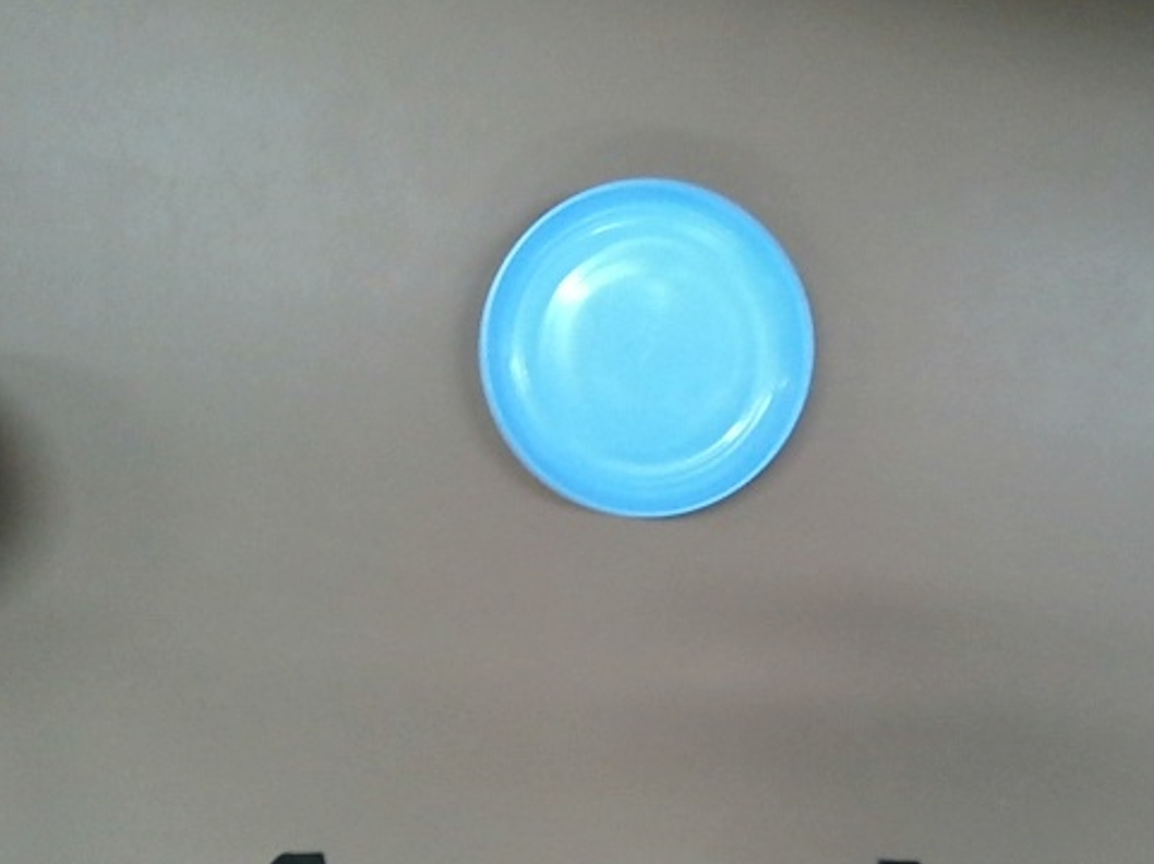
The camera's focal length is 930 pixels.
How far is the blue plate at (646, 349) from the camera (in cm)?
56.1
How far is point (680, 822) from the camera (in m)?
0.65
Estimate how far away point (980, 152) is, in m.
0.57
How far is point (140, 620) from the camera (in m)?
0.59
